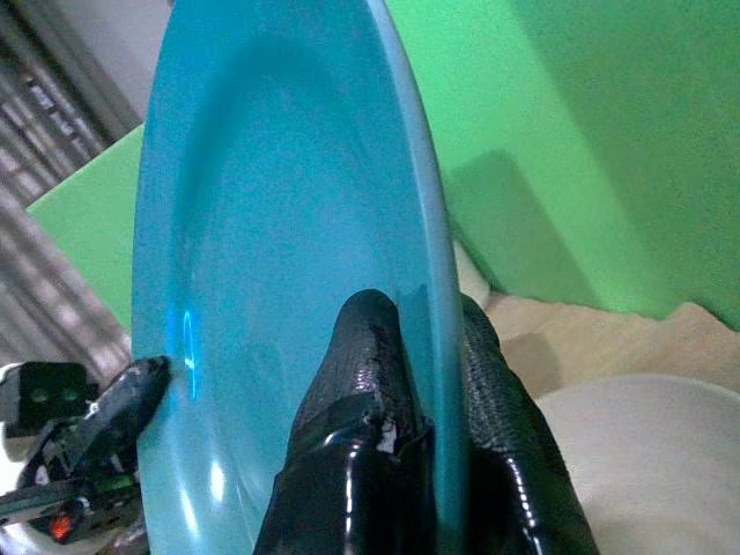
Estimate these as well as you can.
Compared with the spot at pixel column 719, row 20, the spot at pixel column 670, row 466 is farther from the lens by 3.2 centimeters.
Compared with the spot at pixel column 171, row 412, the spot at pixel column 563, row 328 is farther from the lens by 22.5 centimeters.
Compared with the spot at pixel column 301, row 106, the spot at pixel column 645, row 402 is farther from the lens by 12.9 centimeters.
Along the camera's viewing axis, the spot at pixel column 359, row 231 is 10.9 centimeters out.
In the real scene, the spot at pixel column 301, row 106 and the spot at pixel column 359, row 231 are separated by 4.0 centimeters, point to point.
